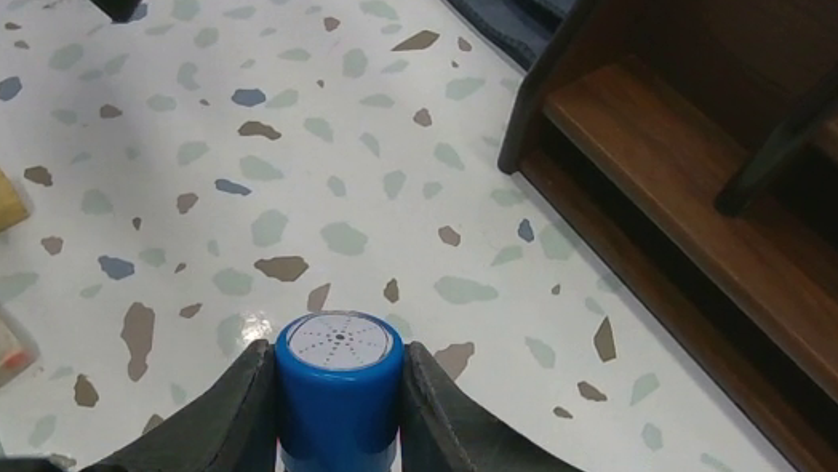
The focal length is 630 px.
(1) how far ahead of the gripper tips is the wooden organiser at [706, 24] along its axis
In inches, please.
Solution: About 4.7 inches.
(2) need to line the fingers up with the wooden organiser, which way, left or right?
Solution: Right.
